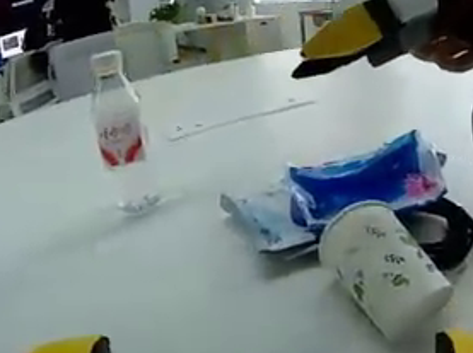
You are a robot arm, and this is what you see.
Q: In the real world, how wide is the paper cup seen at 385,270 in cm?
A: 5.5
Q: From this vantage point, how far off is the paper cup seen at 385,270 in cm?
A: 20.5
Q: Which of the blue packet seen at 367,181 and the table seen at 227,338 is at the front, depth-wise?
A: table
